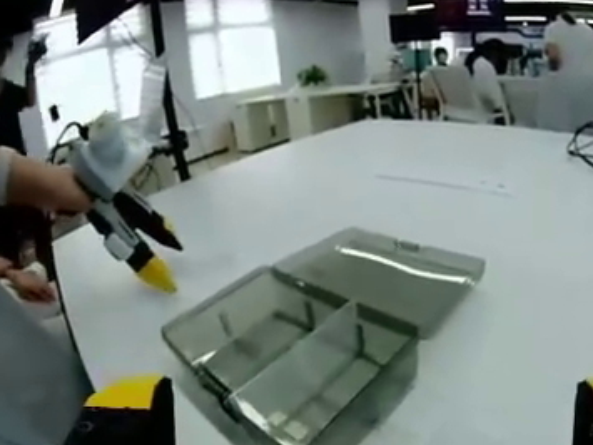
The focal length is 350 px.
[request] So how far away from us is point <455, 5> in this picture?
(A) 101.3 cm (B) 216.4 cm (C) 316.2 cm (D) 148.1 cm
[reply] (B) 216.4 cm
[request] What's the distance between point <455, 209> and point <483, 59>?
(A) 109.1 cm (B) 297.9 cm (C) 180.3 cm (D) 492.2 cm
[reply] (C) 180.3 cm
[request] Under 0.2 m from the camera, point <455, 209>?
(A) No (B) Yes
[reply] (A) No
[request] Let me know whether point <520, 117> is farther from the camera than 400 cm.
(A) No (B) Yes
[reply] (A) No
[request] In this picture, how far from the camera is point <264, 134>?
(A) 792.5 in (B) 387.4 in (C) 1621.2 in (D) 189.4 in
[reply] (D) 189.4 in
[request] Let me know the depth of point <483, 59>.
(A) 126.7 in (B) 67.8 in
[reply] (B) 67.8 in
